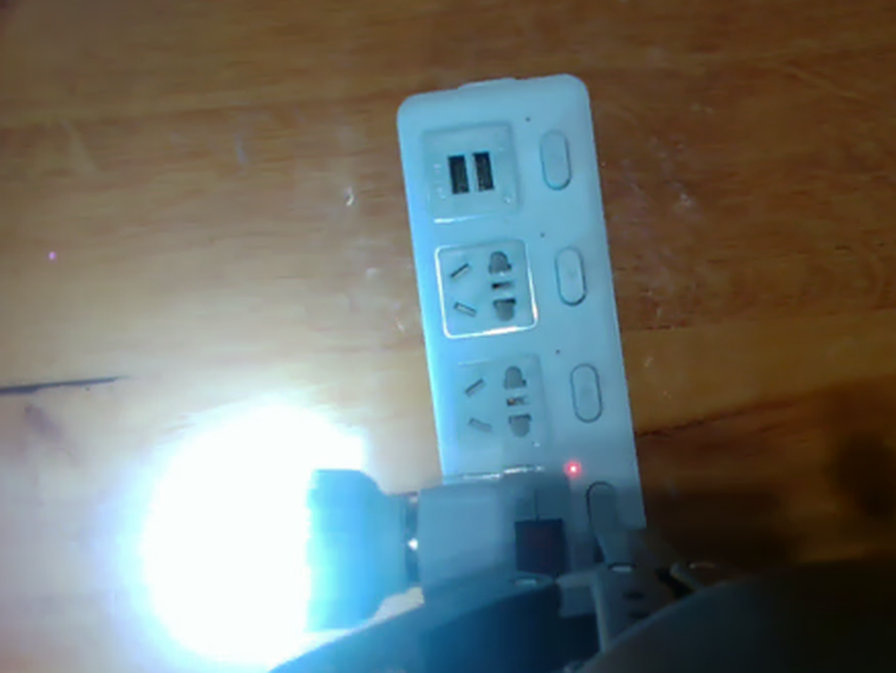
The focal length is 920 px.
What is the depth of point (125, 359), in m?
0.367
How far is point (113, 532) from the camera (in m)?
0.364
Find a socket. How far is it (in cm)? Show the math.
Pixel: (483, 273)
Opposite edges: (440, 294), (531, 283)
Span in the image = √((531 - 440)² + (294 - 283)²) = 92 px
Real span ≈ 3.3 cm
Depth = focal length · real span / span in the image = 920 · 3.3 / 92 = 33.0 cm
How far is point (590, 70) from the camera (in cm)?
36.4
